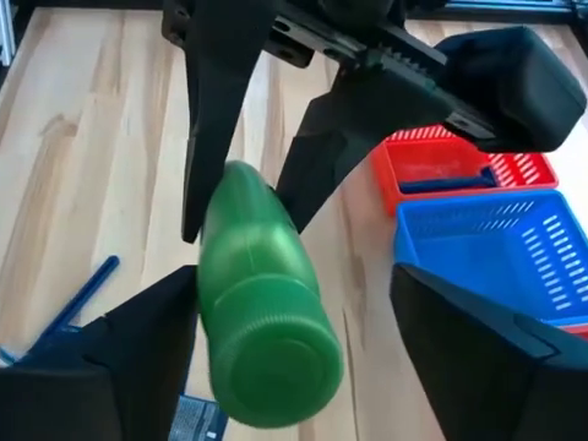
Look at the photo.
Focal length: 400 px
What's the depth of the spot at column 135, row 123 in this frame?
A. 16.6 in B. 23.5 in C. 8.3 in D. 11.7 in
A
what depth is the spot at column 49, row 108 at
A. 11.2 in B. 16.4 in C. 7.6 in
B
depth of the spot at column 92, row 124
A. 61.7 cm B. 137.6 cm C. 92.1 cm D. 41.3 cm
D
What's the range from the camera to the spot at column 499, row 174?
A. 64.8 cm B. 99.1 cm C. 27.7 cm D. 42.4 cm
D
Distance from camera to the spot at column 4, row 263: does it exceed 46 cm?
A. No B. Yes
A
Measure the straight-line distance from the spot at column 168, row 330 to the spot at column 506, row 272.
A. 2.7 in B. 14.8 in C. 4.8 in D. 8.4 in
B
